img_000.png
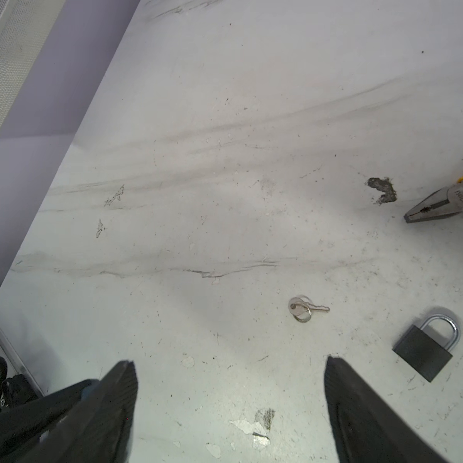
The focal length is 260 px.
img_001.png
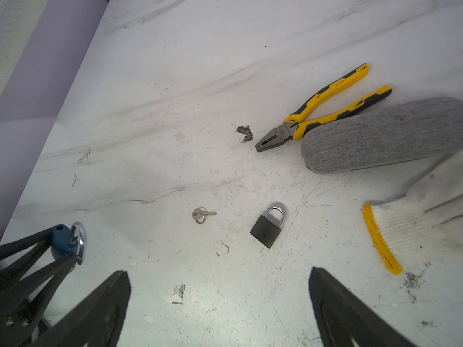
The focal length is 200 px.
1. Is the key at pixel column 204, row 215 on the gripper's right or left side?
left
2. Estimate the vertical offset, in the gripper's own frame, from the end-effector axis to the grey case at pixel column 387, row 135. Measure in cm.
2.2 cm up
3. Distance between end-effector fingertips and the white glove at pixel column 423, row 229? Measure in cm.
24.2 cm
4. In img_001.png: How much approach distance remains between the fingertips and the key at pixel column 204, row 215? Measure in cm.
17.8 cm
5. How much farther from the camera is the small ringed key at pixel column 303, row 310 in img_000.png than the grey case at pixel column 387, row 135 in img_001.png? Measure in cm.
5.8 cm
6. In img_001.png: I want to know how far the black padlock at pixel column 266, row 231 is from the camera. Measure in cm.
25.7 cm
